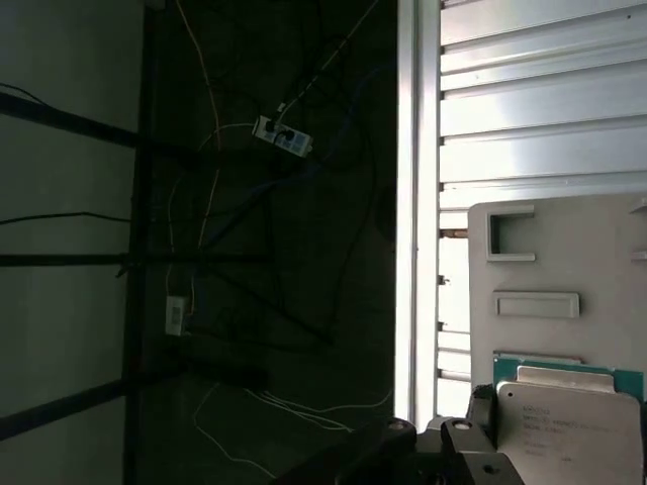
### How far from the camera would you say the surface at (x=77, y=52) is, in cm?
135.8 centimeters

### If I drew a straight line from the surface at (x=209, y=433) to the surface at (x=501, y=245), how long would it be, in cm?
148.9 centimeters

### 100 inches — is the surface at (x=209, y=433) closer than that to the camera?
yes

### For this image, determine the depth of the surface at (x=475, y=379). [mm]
308 millimeters

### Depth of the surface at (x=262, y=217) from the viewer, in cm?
139.7 centimeters

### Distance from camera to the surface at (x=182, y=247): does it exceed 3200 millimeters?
no

